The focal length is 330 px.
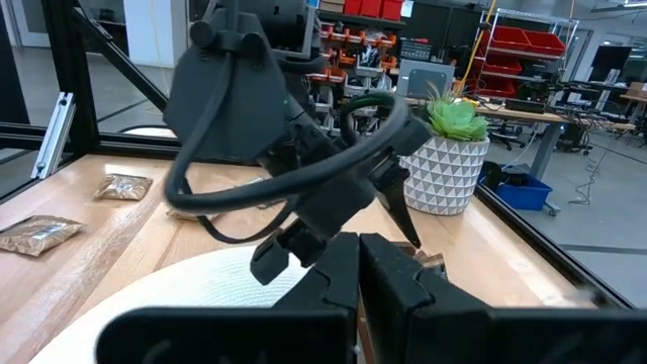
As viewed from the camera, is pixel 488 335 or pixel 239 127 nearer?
pixel 488 335

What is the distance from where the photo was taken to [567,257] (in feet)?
1.432

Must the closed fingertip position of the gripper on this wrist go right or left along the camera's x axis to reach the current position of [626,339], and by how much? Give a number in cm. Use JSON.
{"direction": "right", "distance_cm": 2.2}

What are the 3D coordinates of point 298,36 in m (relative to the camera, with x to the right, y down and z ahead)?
(-0.020, -0.108, 0.239)

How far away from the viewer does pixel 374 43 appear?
78.27 inches

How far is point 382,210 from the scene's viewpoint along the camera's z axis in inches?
20.63

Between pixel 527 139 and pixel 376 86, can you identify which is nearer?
pixel 376 86

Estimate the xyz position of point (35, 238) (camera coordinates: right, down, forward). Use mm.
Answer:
(-316, 60, 350)

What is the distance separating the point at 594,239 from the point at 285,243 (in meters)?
2.794

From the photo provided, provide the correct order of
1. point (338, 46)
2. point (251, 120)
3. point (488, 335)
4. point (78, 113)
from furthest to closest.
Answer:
point (338, 46)
point (78, 113)
point (251, 120)
point (488, 335)

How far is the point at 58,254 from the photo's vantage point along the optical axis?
34.1cm

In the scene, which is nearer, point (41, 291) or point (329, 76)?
point (41, 291)

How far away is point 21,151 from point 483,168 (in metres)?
0.870

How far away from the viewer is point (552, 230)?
231.3cm

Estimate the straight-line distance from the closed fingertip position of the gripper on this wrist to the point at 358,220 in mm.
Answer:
379

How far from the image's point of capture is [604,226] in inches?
95.97

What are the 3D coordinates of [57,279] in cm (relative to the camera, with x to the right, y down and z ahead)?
(-25.9, 9.3, 31.0)

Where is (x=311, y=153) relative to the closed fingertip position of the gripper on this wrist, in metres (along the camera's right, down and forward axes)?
(-0.020, -0.039, 0.116)

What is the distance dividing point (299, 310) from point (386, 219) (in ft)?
1.555

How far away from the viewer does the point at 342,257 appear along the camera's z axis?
0.081m

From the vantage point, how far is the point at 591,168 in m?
3.747

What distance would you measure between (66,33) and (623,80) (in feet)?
17.808

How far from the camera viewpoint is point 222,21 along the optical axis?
17.2cm

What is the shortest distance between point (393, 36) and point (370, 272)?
7.165 feet

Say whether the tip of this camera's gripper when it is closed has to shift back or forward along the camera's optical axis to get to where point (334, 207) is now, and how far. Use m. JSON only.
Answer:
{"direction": "forward", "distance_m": 0.097}

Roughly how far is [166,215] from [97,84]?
14.413 feet

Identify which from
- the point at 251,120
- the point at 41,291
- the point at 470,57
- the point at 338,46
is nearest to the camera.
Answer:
the point at 251,120
